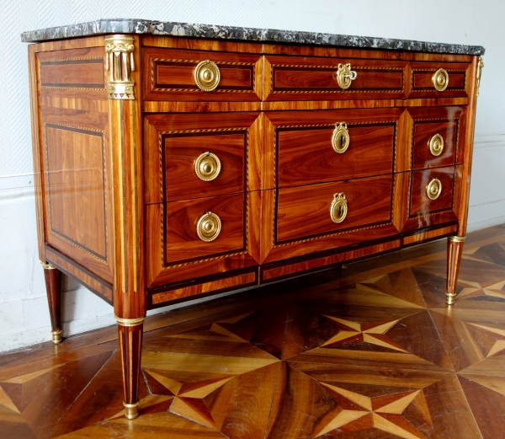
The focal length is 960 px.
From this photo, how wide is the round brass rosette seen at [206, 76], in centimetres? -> roughly 8.1cm
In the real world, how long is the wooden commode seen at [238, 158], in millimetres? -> 1218mm, roughly.
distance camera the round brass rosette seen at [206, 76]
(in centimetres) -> 250.3cm from the camera.
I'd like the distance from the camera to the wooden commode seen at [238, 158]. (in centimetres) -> That's 262.6cm.
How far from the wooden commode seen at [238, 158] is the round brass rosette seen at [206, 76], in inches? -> About 10.0in apart.
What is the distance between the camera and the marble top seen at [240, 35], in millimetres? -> Approximately 2528mm.
